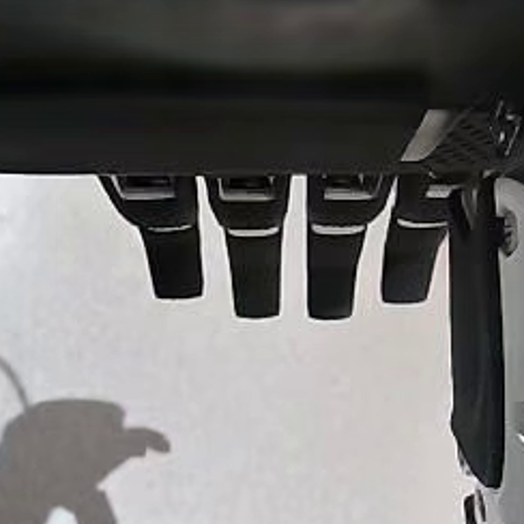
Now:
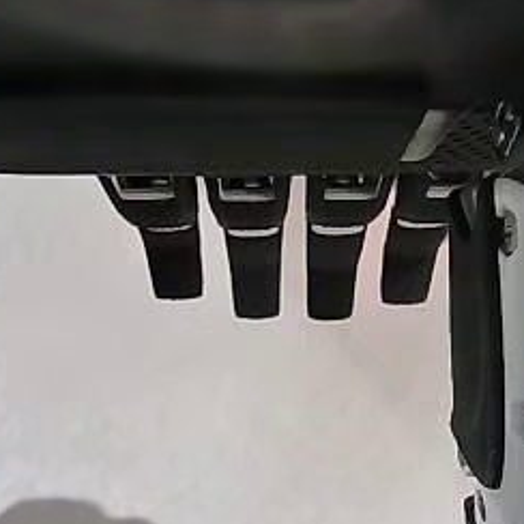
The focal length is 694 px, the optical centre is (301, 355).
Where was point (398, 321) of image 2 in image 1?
hidden
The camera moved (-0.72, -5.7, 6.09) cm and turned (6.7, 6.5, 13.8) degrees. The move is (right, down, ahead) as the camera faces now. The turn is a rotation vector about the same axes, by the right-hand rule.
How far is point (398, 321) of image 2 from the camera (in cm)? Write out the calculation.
In image 1: hidden, so can't triangulate
Estimated depth ≈ 81.1 cm
